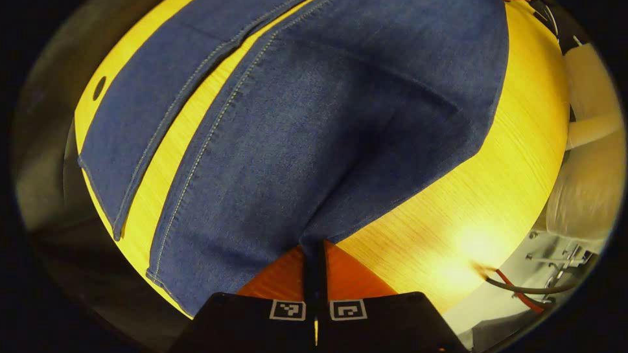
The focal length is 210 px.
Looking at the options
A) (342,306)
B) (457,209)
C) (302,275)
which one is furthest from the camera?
(457,209)

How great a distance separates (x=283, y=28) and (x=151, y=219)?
0.894 feet

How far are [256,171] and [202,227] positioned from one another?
0.257ft

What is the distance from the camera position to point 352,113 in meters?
0.14

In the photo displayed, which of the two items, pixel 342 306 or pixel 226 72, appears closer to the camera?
pixel 342 306

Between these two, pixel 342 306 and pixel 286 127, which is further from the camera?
pixel 286 127

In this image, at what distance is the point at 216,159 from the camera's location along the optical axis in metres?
0.15

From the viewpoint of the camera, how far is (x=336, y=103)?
0.14m

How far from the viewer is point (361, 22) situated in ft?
0.43

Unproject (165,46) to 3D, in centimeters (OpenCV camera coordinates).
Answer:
(-18.9, -17.8, 15.8)

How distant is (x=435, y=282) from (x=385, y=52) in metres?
0.23

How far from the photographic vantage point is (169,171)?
0.574ft

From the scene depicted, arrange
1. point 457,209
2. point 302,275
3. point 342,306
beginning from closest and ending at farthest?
point 342,306 < point 302,275 < point 457,209

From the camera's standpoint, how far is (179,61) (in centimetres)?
15.8

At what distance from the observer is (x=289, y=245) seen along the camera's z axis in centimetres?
14.7

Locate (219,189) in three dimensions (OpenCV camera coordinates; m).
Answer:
(-0.076, 0.013, 0.155)

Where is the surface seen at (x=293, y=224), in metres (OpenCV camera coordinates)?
(-0.015, 0.040, 0.146)

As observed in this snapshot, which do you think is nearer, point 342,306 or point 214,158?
point 342,306

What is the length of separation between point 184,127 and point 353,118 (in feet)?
0.52

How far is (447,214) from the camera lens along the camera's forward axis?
5.27 inches

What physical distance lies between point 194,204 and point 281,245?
0.09 metres

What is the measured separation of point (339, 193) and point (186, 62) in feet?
0.70

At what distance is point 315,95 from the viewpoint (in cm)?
14.1
